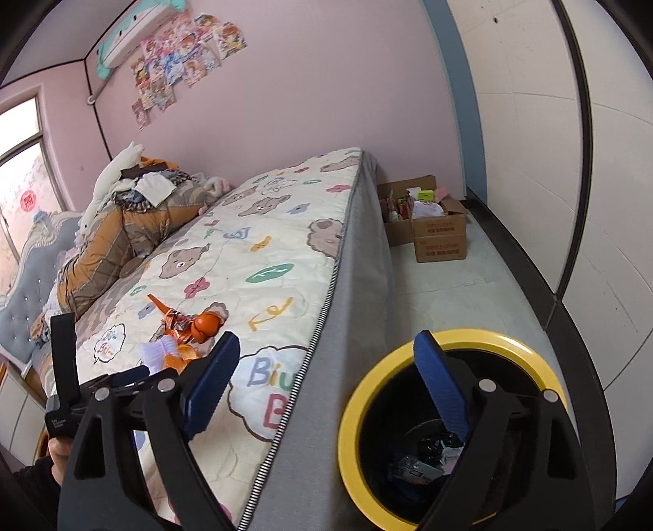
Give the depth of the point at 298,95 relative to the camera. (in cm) Approx. 134.0 cm
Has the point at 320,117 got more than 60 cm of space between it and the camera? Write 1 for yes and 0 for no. 1
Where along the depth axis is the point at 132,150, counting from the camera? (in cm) Approx. 125.0 cm
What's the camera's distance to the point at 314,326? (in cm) Approx. 36.9 cm
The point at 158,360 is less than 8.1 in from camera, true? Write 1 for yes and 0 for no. 0
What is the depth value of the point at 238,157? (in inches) Approx. 64.6 in
